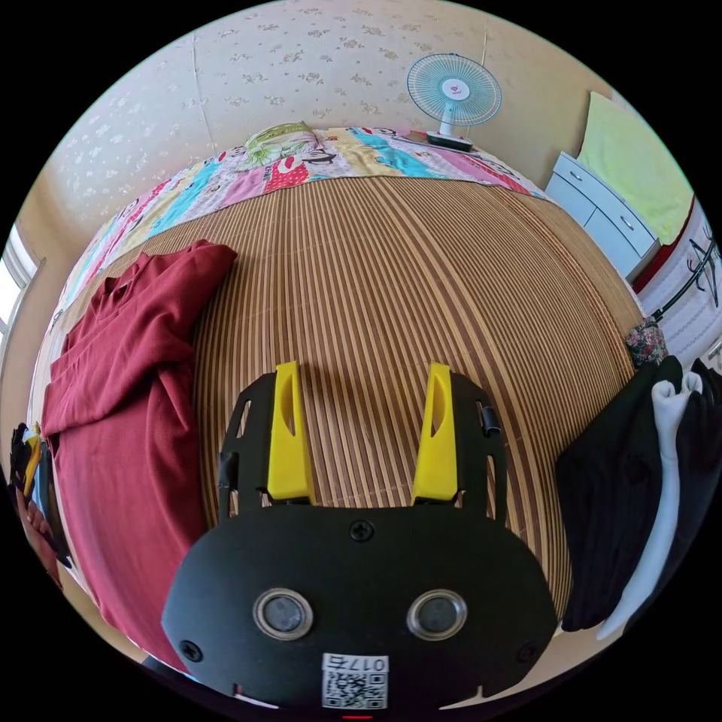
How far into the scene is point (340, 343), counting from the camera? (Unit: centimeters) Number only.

18.3

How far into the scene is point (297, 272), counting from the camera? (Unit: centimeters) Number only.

21.6

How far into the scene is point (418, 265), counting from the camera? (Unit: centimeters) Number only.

21.7

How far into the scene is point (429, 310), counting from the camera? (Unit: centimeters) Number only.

19.6

